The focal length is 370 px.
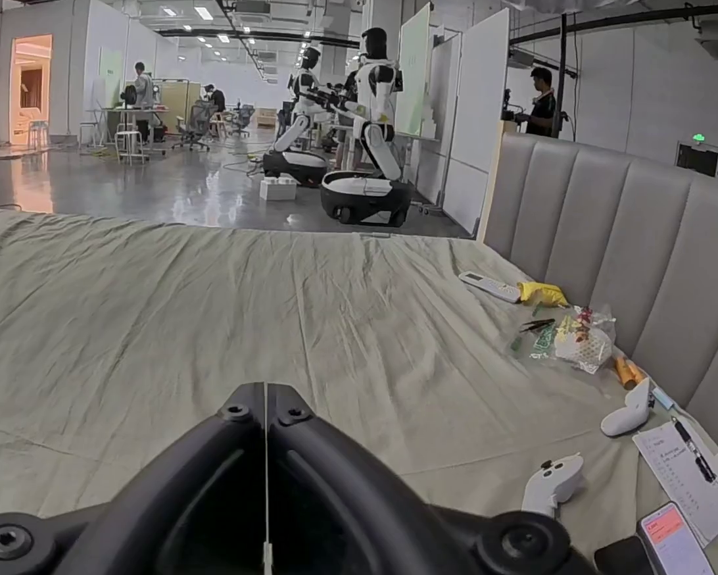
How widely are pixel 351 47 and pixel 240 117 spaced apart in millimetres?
2575

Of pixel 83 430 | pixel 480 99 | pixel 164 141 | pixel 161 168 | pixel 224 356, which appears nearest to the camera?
pixel 83 430

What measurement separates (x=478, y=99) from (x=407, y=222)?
1.19m

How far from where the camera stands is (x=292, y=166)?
12.205 feet

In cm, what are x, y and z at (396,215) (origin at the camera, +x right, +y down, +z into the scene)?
(30.2, -55.7, 292.5)

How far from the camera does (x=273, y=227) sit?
262.1cm

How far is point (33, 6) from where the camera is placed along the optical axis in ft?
11.63

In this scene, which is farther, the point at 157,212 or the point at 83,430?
the point at 157,212

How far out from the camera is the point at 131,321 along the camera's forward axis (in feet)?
1.61

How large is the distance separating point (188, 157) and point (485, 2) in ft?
19.82

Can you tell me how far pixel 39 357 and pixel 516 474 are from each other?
23.47 inches

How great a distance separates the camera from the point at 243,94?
6026 mm

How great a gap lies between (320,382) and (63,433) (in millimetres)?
312

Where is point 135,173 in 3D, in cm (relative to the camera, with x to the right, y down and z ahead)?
(-267.5, -134.8, 379.1)

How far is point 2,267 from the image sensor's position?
1.657 ft

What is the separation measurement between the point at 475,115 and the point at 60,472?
3.24 metres

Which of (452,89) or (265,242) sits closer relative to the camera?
(265,242)

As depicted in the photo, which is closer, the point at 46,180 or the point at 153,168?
the point at 46,180

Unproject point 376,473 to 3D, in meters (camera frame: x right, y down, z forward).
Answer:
(0.005, 0.038, 0.072)

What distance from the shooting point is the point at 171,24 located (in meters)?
5.42

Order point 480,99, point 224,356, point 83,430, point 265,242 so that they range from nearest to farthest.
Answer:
point 83,430 → point 224,356 → point 265,242 → point 480,99

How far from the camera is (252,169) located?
4550 mm

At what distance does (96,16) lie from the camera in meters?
4.25
